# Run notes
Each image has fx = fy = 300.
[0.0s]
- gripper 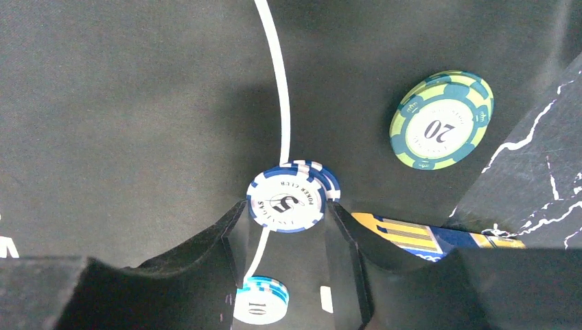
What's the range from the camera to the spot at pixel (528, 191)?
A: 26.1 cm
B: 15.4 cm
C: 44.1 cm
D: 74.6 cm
B: 15.4 cm
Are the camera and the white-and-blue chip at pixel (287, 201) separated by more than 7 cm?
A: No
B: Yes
B: Yes
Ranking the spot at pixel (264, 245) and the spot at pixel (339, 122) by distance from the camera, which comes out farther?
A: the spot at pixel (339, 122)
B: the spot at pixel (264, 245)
B: the spot at pixel (264, 245)
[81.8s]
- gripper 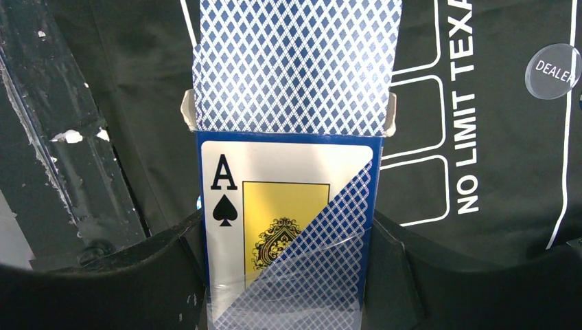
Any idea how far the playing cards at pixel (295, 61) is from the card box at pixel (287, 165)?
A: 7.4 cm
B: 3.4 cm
B: 3.4 cm
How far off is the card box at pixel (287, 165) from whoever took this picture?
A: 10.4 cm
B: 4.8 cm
A: 10.4 cm
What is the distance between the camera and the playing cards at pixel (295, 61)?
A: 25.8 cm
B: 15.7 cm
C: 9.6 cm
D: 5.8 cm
C: 9.6 cm
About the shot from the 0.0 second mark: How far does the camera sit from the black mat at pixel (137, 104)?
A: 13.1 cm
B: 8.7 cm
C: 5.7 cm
A: 13.1 cm
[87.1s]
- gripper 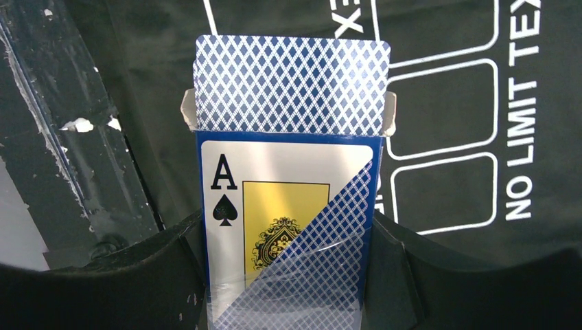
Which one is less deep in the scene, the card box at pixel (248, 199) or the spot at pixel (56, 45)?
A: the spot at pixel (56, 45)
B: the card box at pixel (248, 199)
B: the card box at pixel (248, 199)
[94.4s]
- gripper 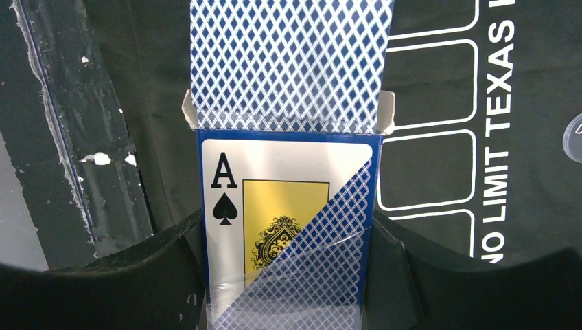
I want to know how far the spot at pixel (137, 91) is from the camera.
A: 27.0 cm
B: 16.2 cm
A: 27.0 cm
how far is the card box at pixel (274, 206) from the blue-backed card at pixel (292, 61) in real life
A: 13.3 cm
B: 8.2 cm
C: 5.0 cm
C: 5.0 cm
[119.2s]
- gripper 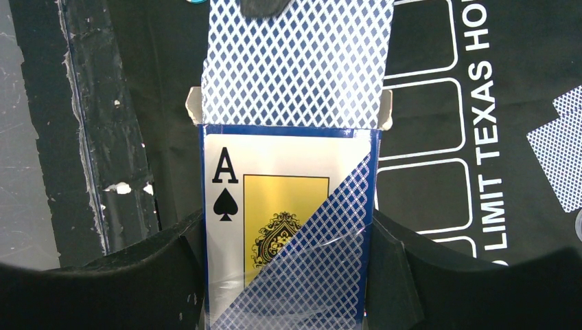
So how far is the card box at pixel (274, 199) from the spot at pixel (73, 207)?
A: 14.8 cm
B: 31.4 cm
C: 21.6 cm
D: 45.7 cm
B: 31.4 cm
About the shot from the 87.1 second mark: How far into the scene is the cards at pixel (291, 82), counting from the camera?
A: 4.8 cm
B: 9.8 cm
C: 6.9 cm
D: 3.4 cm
B: 9.8 cm
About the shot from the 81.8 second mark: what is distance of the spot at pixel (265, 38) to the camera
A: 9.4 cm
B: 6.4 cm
A: 9.4 cm
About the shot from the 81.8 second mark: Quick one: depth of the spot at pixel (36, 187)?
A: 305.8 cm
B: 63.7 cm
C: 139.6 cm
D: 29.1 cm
D: 29.1 cm
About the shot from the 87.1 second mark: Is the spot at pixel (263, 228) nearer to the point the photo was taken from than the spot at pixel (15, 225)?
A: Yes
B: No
A: Yes
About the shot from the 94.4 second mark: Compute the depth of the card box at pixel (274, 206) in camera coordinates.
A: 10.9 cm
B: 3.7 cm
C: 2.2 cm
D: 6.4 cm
A: 10.9 cm
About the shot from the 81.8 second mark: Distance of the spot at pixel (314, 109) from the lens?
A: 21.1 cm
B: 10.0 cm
B: 10.0 cm
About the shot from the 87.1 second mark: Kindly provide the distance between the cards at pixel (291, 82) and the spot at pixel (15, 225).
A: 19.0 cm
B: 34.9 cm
B: 34.9 cm
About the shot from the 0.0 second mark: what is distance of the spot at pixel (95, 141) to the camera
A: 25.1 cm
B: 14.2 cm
B: 14.2 cm
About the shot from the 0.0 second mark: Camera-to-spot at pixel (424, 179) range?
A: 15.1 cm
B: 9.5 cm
A: 15.1 cm
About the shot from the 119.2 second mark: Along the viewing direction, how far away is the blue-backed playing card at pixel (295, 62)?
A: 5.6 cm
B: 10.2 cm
B: 10.2 cm
